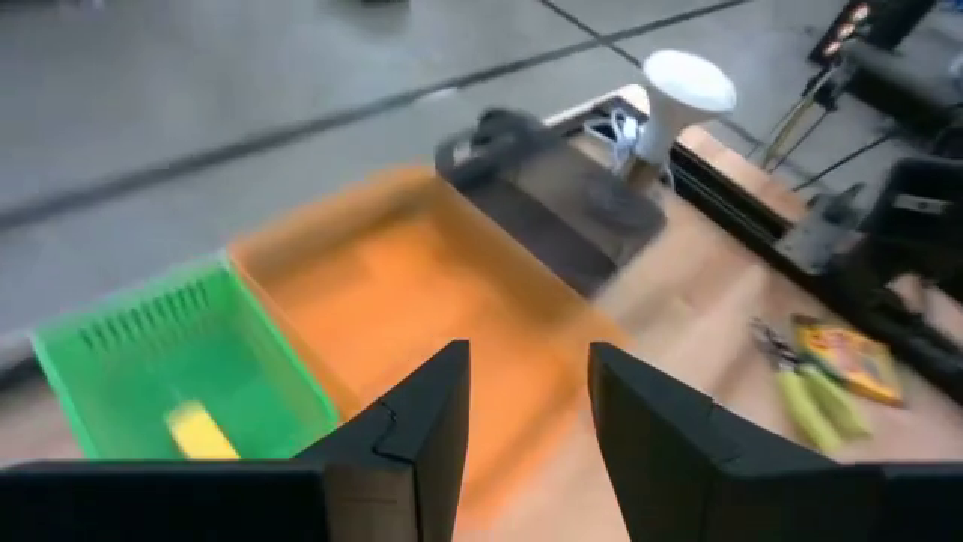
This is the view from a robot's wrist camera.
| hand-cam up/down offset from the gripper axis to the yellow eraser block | 15 centimetres down. |
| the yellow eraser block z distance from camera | 31 centimetres. |
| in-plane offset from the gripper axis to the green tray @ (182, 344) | 23 centimetres to the left; 11 centimetres down. |
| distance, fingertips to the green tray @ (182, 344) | 34 centimetres. |
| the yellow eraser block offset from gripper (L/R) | 20 centimetres to the left. |
